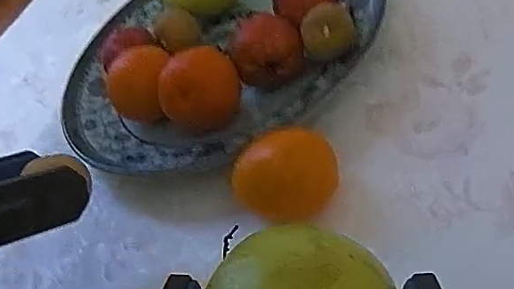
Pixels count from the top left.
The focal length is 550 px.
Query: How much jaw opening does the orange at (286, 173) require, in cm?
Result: Roughly 3.4 centimeters.
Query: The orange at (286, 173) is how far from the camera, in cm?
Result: Close to 18.3 centimeters.
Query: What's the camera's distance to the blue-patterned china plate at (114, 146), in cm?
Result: 24.8 centimeters from the camera.
